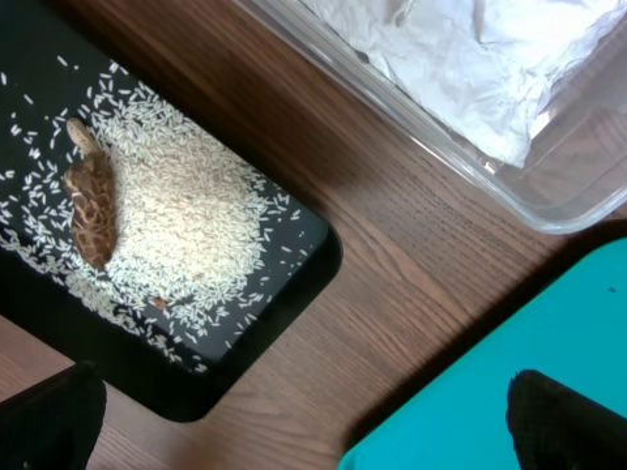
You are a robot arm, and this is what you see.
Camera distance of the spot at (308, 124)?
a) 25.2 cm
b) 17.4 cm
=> a)
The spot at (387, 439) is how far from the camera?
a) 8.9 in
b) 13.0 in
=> b)
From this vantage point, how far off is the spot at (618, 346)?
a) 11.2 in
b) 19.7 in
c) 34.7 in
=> a)
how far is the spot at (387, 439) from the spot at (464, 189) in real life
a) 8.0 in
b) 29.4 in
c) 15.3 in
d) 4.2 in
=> a)
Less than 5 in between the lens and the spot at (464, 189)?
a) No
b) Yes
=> a)
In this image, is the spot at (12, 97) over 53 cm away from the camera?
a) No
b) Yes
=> a)
